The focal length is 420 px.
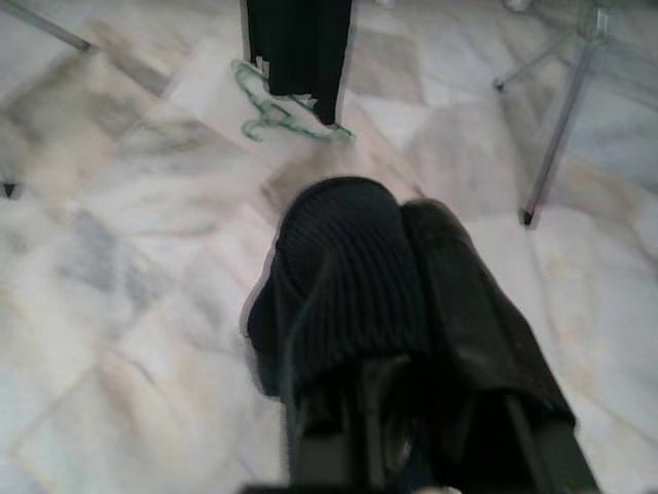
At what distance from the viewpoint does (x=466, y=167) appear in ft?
3.06

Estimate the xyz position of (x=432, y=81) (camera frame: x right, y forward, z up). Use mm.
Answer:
(258, 1053, 399)

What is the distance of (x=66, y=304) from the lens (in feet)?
2.45

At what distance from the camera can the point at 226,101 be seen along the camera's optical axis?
983 mm

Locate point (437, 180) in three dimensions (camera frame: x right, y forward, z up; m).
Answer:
(0.234, 0.911, 0.130)

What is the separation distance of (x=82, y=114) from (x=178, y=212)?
354 millimetres

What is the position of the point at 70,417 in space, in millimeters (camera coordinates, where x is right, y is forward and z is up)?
(-411, 658, -281)

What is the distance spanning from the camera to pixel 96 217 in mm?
829

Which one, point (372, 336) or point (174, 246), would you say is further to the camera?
point (174, 246)

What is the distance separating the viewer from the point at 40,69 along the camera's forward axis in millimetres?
998

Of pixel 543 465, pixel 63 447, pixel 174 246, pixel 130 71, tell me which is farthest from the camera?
pixel 130 71

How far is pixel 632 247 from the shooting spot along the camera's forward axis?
869 mm

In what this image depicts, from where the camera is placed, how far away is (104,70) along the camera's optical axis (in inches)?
39.68

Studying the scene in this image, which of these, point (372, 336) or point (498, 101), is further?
point (498, 101)

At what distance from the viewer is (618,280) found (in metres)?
0.83

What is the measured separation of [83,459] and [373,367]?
741 mm

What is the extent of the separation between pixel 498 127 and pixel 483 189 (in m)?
0.19

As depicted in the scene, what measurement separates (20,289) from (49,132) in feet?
1.20

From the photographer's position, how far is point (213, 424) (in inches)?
26.14

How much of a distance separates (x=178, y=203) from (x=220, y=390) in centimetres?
38.5

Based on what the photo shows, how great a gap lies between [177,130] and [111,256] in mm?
322

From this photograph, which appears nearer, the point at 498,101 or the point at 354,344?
the point at 354,344

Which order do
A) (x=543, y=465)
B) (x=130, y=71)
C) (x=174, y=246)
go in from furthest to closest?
(x=130, y=71) → (x=174, y=246) → (x=543, y=465)
